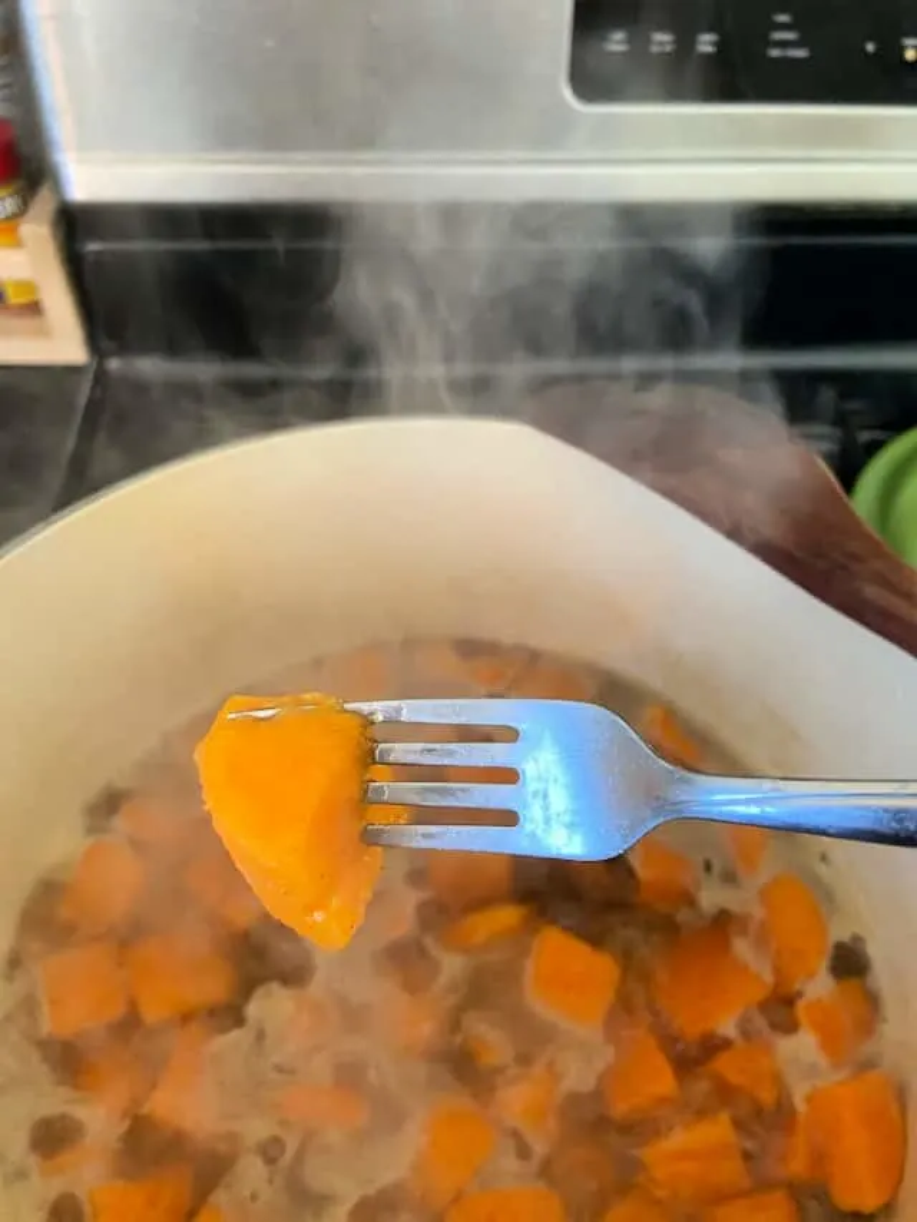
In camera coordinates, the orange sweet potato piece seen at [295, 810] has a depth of 13 inches.
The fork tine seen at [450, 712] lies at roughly 13 inches from the camera.
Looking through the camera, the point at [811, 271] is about 15 inches away.
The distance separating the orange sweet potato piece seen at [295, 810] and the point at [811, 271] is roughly 6 inches.
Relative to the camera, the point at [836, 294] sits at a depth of 16 inches.
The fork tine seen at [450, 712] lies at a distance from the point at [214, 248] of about 4 inches.
